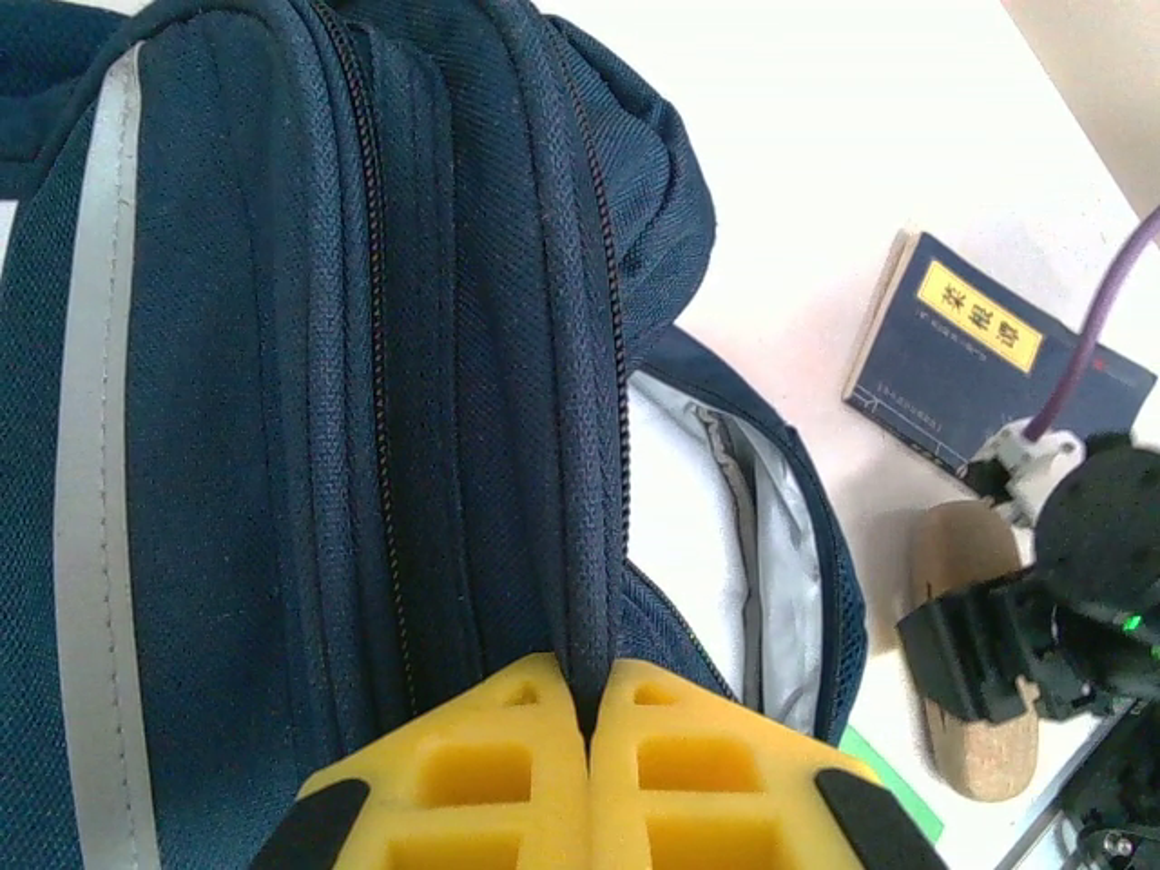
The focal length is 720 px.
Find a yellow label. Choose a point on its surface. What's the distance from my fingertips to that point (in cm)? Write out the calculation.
Where the fingertips would meet: at (592, 699), depth ≈ 9.4 cm
Yellow label: at (979, 314), depth ≈ 45.4 cm
Ahead = object depth − fingertip depth = 45.4 − 9.4 = 36.0 cm
Right of the fingertips ≈ 25.4 cm
Down from the fingertips ≈ -11.2 cm
Straight-line distance = √(ahead² + right² + down²) = √(36.0² + 25.4² + (-11.2)²) = 45.5 cm
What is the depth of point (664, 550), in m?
0.316
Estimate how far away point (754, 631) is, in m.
0.312
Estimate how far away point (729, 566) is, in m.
0.317
